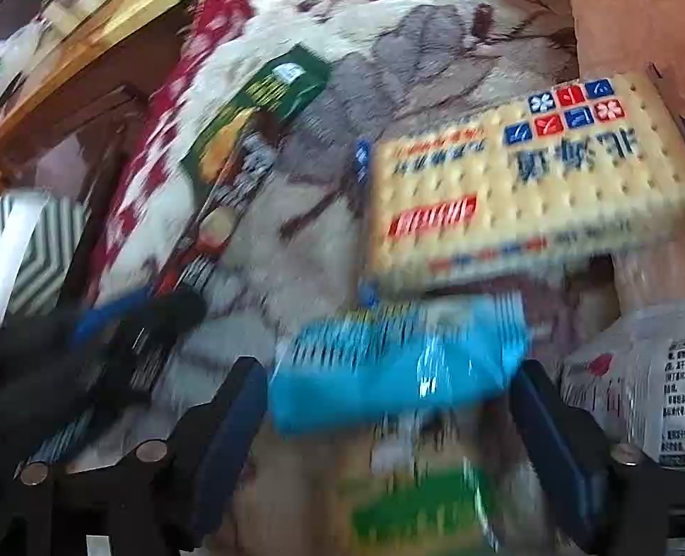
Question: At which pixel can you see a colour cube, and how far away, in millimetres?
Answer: Not in the image.

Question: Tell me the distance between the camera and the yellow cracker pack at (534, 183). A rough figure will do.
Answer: 113mm.

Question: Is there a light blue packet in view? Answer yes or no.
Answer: Yes.

